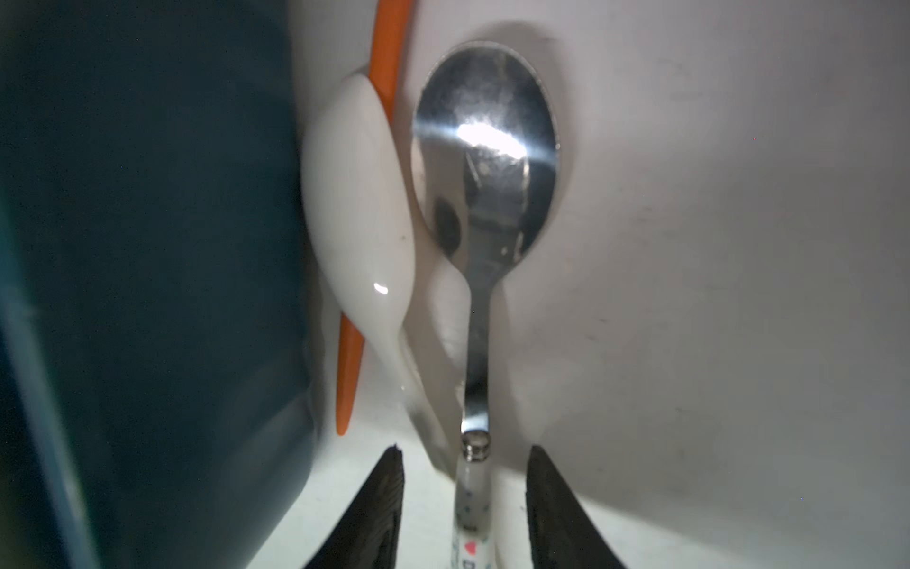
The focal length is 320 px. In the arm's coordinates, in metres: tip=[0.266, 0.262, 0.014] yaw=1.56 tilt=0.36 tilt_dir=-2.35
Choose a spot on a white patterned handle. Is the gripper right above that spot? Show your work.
White patterned handle: pixel (473, 503)
Going straight down, the gripper lands at: (456, 465)
Gap right in the image ≈ 0.007 m
Gap up in the image ≈ -0.007 m
Image right, in the arm's axes = (cos(yaw), sin(yaw)) = (cos(1.56), sin(1.56)) = (0.011, 1.000)
Image up, in the arm's axes = (-sin(yaw), cos(yaw)) = (-1.000, 0.011)
Move = gap right × image right + gap up × image up = 0.007 × (0.011, 1.000) + (-0.007) × (-1.000, 0.011) = (0.007, 0.007) m
Goal = tip + move = (0.266, 0.262) + (0.007, 0.007) = (0.273, 0.269) m
Distance to move = √(0.007² + 0.007²) = 0.010 m
Lined up (within 0.02 m)? 0.010 < 0.02, so yes
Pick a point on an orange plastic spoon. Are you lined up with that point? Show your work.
Orange plastic spoon: pixel (389, 50)
Going straight down, the gripper lands at: (456, 465)
Gap right in the image ≈ -0.016 m
Gap up in the image ≈ 0.104 m
Image right, in the arm's axes = (cos(yaw), sin(yaw)) = (cos(1.56), sin(1.56)) = (0.011, 1.000)
Image up, in the arm's axes = (-sin(yaw), cos(yaw)) = (-1.000, 0.011)
Move = gap right × image right + gap up × image up = -0.016 × (0.011, 1.000) + 0.104 × (-1.000, 0.011) = (-0.104, -0.015) m
Goal = tip + move = (0.266, 0.262) + (-0.104, -0.015) = (0.162, 0.247) m
Distance to move = √((-0.104)² + (-0.015)²) = 0.105 m
Lined up (within 0.02 m)? 0.105 ≥ 0.02, so no
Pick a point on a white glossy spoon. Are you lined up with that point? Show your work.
White glossy spoon: pixel (359, 211)
Going straight down, the gripper lands at: (456, 465)
Gap right in the image ≈ -0.022 m
Gap up in the image ≈ 0.069 m
Image right, in the arm's axes = (cos(yaw), sin(yaw)) = (cos(1.56), sin(1.56)) = (0.011, 1.000)
Image up, in the arm's axes = (-sin(yaw), cos(yaw)) = (-1.000, 0.011)
Move = gap right × image right + gap up × image up = -0.022 × (0.011, 1.000) + 0.069 × (-1.000, 0.011) = (-0.069, -0.021) m
Goal = tip + move = (0.266, 0.262) + (-0.069, -0.021) = (0.197, 0.241) m
Distance to move = √((-0.069)² + (-0.021)²) = 0.072 m
Lined up (within 0.02 m)? 0.072 ≥ 0.02, so no
